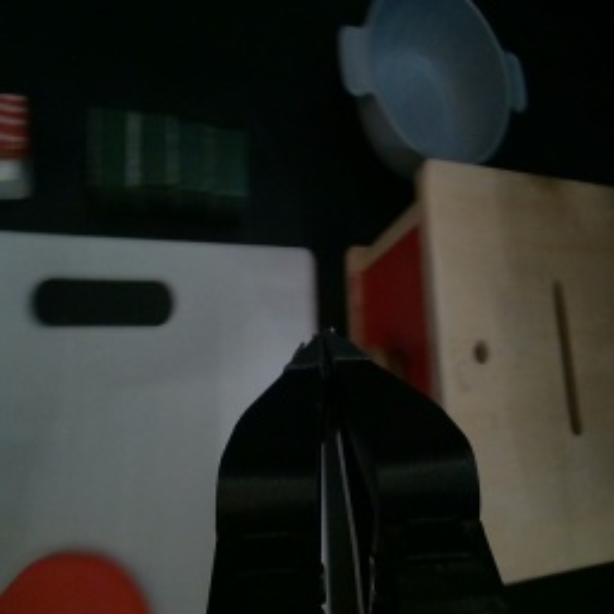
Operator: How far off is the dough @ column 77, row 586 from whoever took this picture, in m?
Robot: The camera is 0.193 m from the dough @ column 77, row 586.
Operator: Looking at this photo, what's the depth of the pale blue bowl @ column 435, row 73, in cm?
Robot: 34.6 cm from the camera.
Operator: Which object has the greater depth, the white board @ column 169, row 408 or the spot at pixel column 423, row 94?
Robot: That would be the spot at pixel column 423, row 94.
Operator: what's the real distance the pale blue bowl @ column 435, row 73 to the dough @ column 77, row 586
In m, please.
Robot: The distance is about 0.391 m.
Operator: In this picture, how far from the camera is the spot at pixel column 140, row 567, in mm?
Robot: Roughly 207 mm from the viewpoint.
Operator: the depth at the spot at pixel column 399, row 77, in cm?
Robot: Around 33.5 cm.
